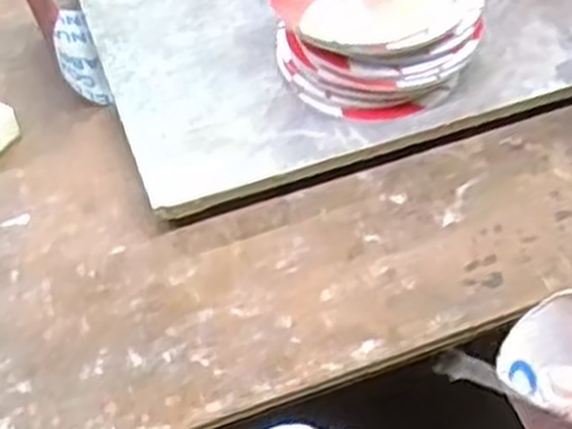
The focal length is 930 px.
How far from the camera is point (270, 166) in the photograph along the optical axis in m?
0.496

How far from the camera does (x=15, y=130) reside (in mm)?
543

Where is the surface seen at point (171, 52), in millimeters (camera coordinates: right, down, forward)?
(-69, -98, 563)

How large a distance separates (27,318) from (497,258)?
0.235 m

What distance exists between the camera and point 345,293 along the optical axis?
457 millimetres

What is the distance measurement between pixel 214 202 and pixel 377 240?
8.7 cm

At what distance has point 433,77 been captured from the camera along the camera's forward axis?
48.8cm

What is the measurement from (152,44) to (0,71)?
0.100 metres

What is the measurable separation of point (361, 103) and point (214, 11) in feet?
0.447

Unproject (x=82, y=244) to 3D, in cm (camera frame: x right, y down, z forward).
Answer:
(-10.6, 1.6, 49.2)

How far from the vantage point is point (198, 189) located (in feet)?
1.594

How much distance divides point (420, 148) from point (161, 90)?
15.3 cm

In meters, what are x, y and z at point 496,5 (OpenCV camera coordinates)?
(0.132, -0.131, 0.575)

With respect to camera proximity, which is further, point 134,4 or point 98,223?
point 134,4

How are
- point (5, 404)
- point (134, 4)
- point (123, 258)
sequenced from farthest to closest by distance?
1. point (134, 4)
2. point (123, 258)
3. point (5, 404)

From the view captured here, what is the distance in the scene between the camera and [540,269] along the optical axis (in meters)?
0.453

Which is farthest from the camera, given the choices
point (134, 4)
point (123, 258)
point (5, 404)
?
point (134, 4)

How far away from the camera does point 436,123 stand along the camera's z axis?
1.657ft

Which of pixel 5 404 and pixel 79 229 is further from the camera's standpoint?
pixel 79 229

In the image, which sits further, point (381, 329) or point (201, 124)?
point (201, 124)

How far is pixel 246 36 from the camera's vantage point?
56.7 centimetres

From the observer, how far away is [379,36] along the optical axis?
470 millimetres

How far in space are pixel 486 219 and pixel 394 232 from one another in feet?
0.162
